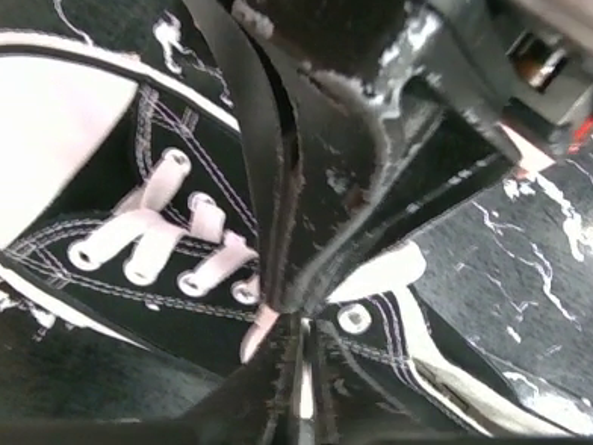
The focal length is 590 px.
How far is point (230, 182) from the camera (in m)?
0.208
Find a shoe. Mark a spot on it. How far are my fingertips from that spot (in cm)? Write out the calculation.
Where the fingertips would meet: at (309, 333), depth ≈ 14.9 cm
Shoe: at (88, 174), depth ≈ 18.2 cm
Forward = object depth − fingertip depth = 18.2 − 14.9 = 3.3 cm
Right of the fingertips ≈ -6.9 cm
Down from the fingertips ≈ -4.5 cm
Straight-line distance = √(forward² + right² + down²) = √(3.3² + (-6.9)² + (-4.5)²) = 8.9 cm
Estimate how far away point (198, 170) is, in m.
0.201
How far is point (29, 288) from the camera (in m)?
0.192
